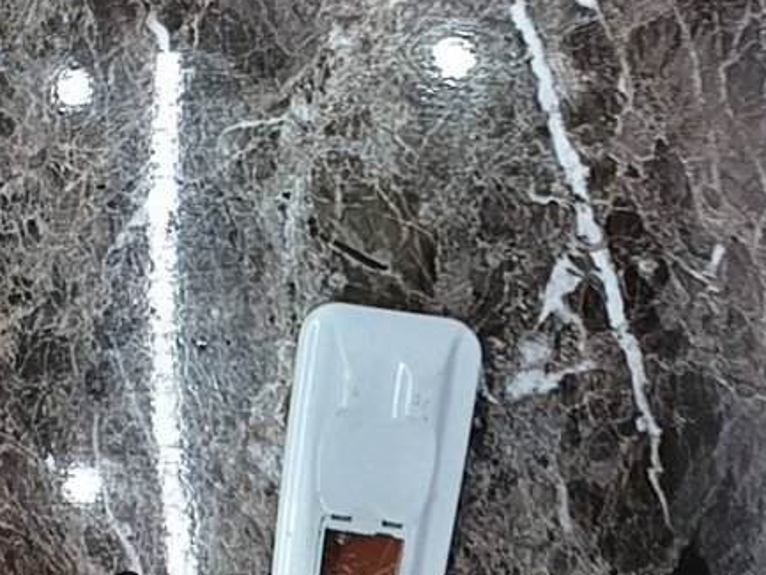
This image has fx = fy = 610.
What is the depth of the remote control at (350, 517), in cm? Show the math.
True size: about 4.8 cm
Opposite edges: (278, 507), (452, 532)
Apparent size = sqrt((452 - 278)^2 + (532 - 507)^2) = 176 px
Depth = focal length * true size / apparent size = 610 * 4.8 / 176 = 16.6 cm
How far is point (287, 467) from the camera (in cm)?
15.3
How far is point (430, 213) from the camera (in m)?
0.173
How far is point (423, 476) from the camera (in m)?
0.157
